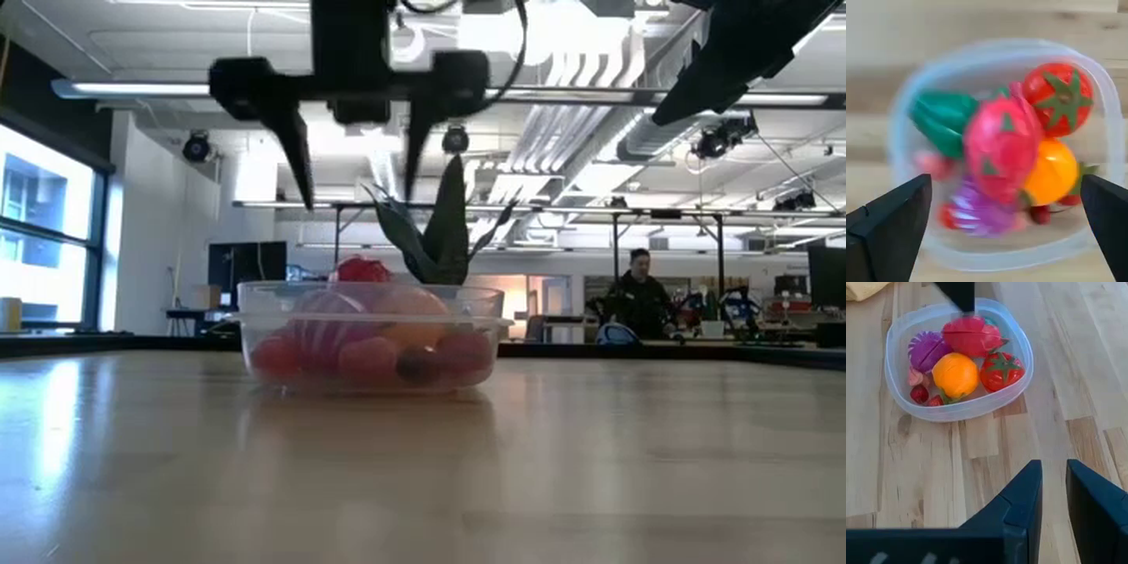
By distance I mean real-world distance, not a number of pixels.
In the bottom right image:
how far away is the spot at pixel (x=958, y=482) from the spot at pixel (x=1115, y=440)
19.9cm
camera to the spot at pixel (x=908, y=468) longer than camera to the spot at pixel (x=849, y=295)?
no
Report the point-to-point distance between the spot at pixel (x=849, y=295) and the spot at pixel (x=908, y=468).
31.1cm
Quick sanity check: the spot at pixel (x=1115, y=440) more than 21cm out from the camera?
yes
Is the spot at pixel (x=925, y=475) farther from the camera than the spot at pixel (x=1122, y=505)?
yes
